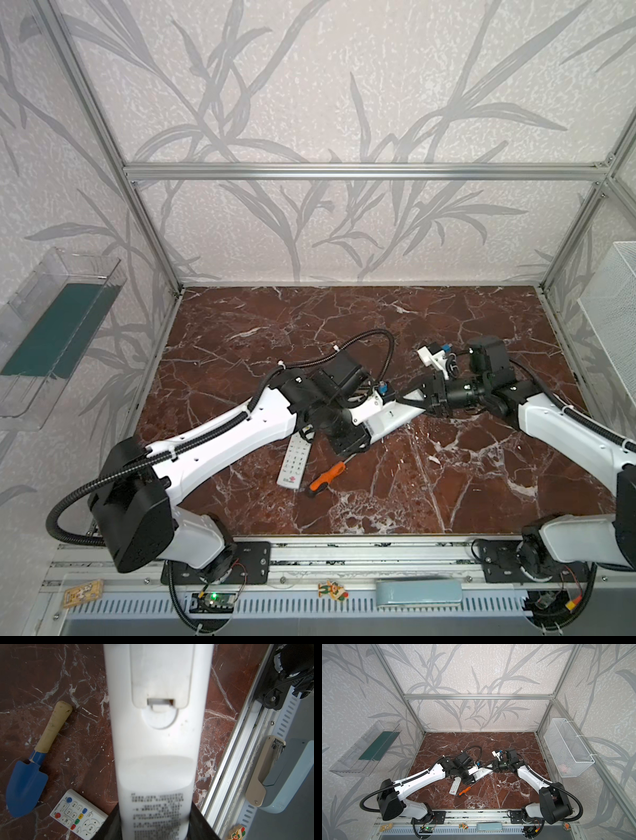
Question: how much left or right till im lined up with the battery cover at x=160, y=674
Answer in millimetres.
Answer: 3mm right.

Question: Relative to the gripper's current aim, how far over and up or down is the white remote control at x=156, y=745 in millimetres?
Answer: 1mm right, then 60mm up.

Question: Camera frame question: should the TCP go up or down to point at the battery cover at x=160, y=674?
Answer: Up.

